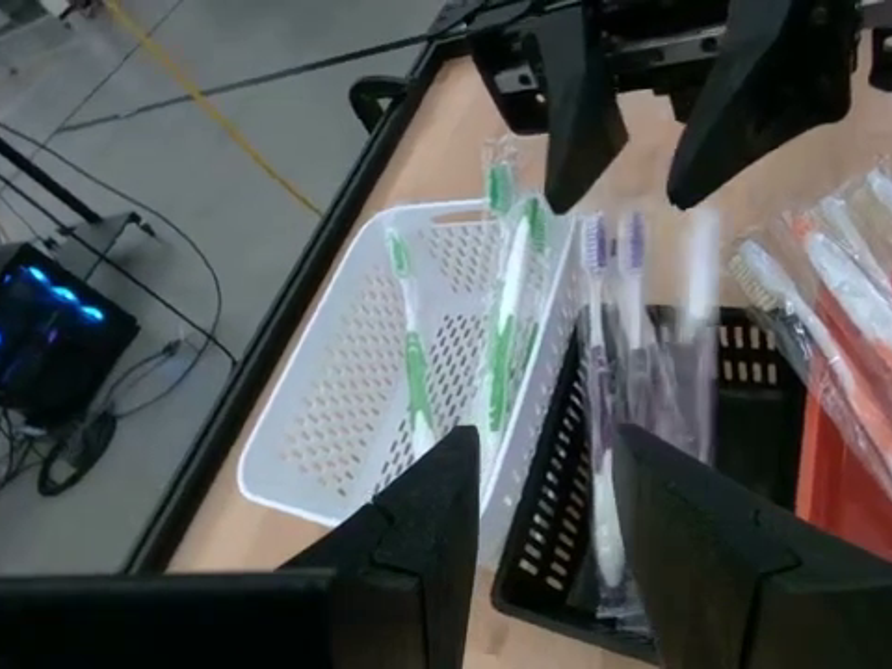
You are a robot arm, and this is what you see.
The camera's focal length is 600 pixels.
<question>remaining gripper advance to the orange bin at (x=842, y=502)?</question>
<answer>Estimated 11.2 centimeters.</answer>
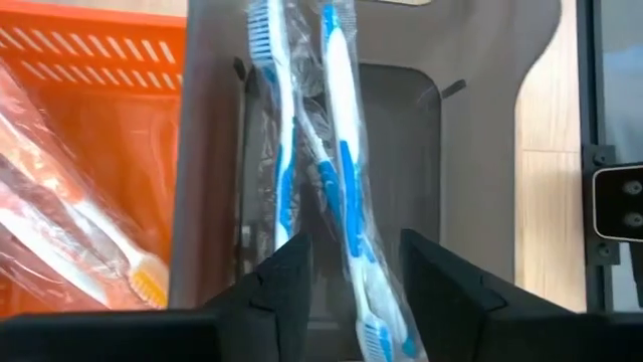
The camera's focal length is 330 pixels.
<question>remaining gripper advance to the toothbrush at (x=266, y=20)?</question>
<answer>Estimated 5.7 centimeters.</answer>
